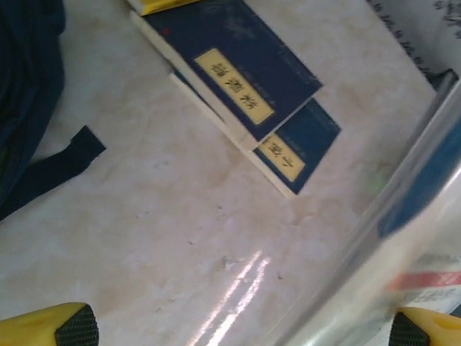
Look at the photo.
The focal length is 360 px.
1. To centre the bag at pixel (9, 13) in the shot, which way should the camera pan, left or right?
Left.
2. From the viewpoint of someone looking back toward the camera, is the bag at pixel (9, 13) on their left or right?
Right.
